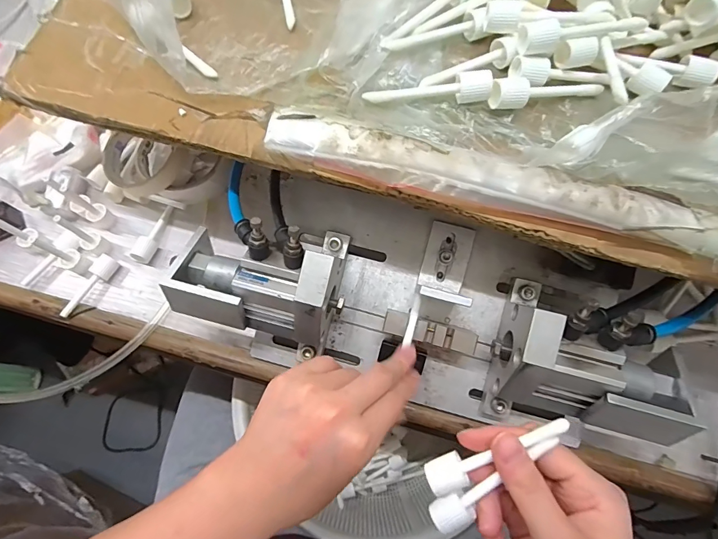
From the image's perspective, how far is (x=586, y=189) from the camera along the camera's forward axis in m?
0.227

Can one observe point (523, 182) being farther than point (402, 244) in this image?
No

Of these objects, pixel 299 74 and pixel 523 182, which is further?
pixel 299 74

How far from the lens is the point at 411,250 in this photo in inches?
13.02

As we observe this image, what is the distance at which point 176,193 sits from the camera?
1.304 ft

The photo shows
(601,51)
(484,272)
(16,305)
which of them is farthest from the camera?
(16,305)

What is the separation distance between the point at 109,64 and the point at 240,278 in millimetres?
189

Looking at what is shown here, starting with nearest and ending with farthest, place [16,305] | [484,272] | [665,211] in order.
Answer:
[665,211]
[484,272]
[16,305]

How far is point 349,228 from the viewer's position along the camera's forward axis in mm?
333

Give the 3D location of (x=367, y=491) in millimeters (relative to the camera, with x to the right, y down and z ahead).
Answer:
(12, 313, 553)

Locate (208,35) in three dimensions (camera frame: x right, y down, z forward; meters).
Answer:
(-0.113, -0.176, 0.294)

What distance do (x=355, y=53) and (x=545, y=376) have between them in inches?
9.93

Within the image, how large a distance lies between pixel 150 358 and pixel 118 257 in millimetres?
721

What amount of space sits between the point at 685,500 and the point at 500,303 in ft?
0.713

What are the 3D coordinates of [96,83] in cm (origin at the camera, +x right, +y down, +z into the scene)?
(-19.0, -13.5, 28.4)

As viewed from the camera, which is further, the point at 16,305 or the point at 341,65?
the point at 16,305

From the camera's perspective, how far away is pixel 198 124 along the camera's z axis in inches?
10.59

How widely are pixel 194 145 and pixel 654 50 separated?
326 millimetres

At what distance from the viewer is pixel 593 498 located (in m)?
0.205

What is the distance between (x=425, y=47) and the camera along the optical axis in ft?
0.912

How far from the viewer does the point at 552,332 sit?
252 millimetres

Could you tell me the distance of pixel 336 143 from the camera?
0.244 meters

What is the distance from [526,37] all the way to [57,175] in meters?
0.430
